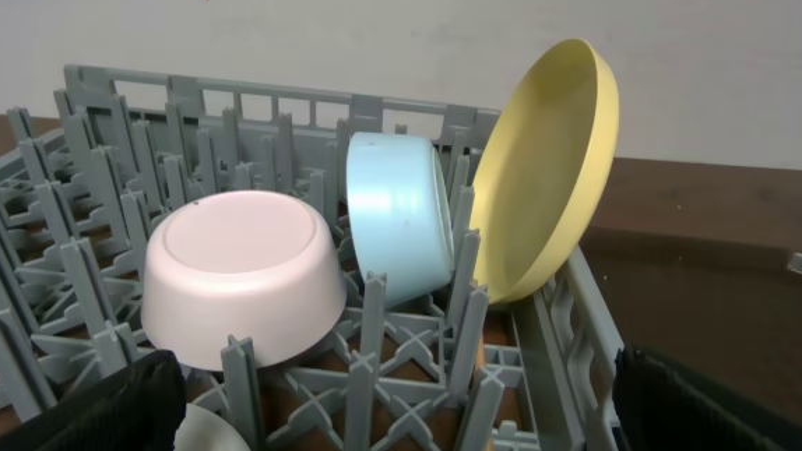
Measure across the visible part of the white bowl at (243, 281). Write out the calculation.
Actual span ≈ 10.1 cm
Edges: (144, 287), (339, 271)
Span in pixels = √((339 - 144)² + (287 - 271)²) = 196 px
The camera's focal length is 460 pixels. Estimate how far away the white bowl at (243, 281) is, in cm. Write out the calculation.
Distance from the camera = focal length × actual span / span in pixels = 460 × 10.1 / 196 = 23.7 cm
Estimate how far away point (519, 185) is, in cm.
35.4
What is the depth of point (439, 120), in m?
0.474
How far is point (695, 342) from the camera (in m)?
0.335
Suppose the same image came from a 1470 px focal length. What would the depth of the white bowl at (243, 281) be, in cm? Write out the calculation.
Distance from the camera = focal length × actual span / span in pixels = 1470 × 10.1 / 196 = 75.8 cm
